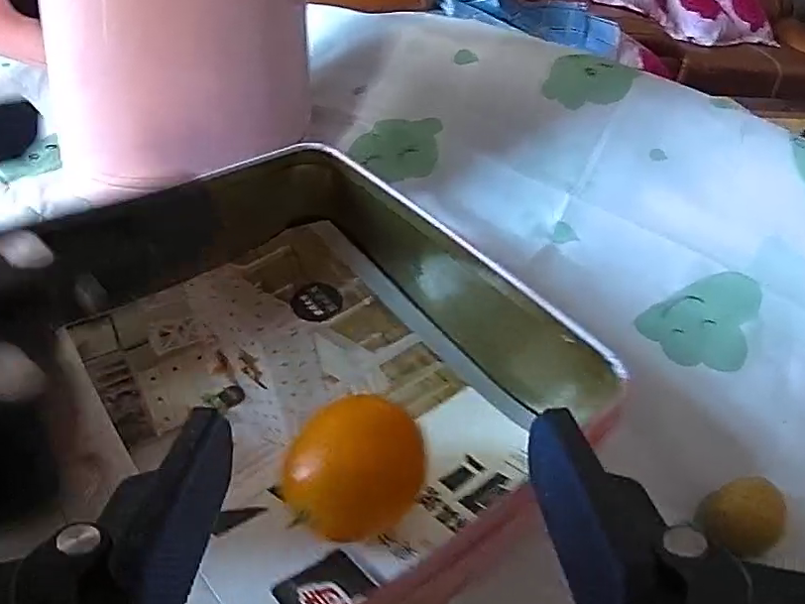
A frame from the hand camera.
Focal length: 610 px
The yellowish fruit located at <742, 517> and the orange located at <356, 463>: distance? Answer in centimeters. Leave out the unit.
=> 11.7
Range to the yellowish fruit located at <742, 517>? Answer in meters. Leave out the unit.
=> 0.146
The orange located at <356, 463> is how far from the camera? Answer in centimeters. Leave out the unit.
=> 13.9
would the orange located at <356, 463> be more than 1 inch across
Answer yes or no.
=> Yes
